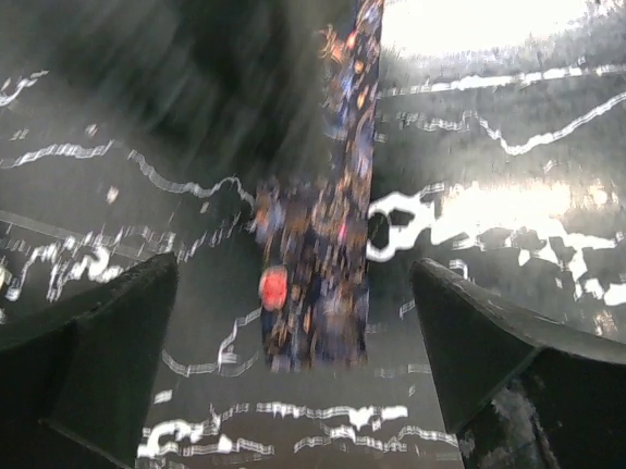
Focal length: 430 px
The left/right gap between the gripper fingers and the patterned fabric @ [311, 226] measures 5 mm to the right.
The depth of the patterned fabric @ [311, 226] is 139 mm.
